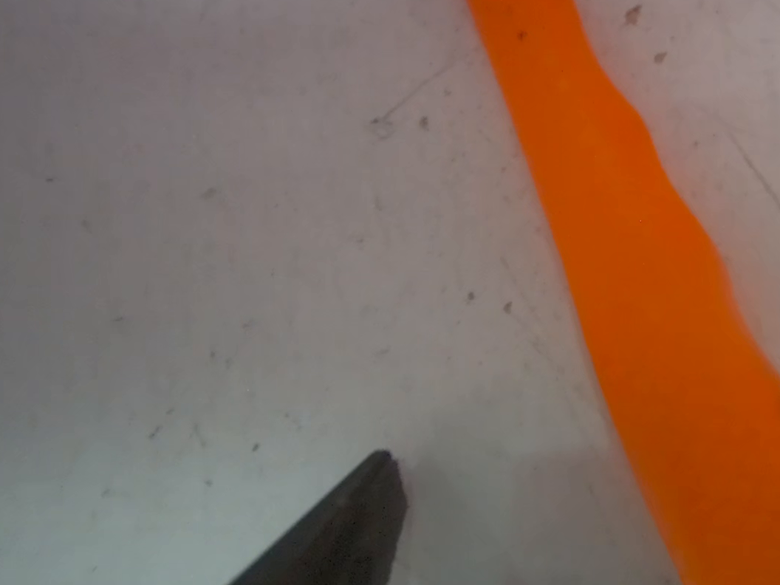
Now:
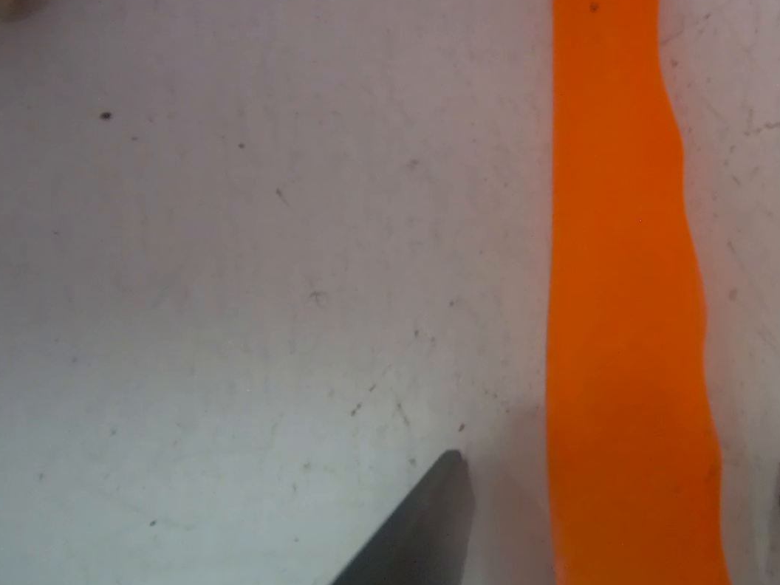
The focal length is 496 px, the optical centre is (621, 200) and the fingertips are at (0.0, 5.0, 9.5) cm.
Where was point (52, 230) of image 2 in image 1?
out of view
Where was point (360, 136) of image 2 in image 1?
[161, 168]
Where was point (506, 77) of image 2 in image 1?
[295, 108]
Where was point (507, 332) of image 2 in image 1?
[299, 351]
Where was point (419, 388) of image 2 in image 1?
[215, 408]
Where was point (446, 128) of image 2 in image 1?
[241, 158]
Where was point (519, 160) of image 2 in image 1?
[308, 186]
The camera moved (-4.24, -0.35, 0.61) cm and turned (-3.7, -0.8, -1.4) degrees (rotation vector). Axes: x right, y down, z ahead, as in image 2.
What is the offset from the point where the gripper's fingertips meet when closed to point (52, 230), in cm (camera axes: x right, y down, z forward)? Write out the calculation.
In image 1: out of view, so can't triangulate
Estimated depth ≈ 10.1 cm
Right of the camera = (x − centre x) × depth / focal length = (52 − 621) × 10.1 / 496 = -11.6 cm
Down from the camera = (y − centre y) × depth / focal length = (230 − 200) × 10.1 / 496 = 0.6 cm
Offset = (right, down, depth) − fingertips = (-11.6, 0.6, 10.1) − (0.0, 5.0, 9.5) = (-11.6, -4.4, 0.6) cm
Is that point where the fingertips would close? no
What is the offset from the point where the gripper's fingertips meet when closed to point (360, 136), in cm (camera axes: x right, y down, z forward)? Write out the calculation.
In image 1: (161, 168)
Lens distortion: small
Without the rotation = (161, 168) rotated by (3.7, 0.8, 1.4) degrees = (172, 125)
Shift in x = 172 − 360 = -188 px
Pixels from centre = 172 − 621 = -449 px
Depth = (focal length × move right − pixels from centre × move ahead) / shift = (496 × (-4.24) − (-449) × 0.61) / (-188) = (-2103.04 − (-273.89)) / (-188) = -1829.15 / (-188) = 9.7 cm
Right of the camera = (x − centre x) × depth / focal length = (360 − 621) × 9.7 / 496 = -5.1 cm
Down from the camera = (y − centre y) × depth / focal length = (136 − 200) × 9.7 / 496 = -1.3 cm
Offset = (right, down, depth) − fingertips = (-5.1, -1.3, 9.7) − (0.0, 5.0, 9.5) = (-5.1, -6.3, 0.2) cm
Is that point where the fingertips would close? no
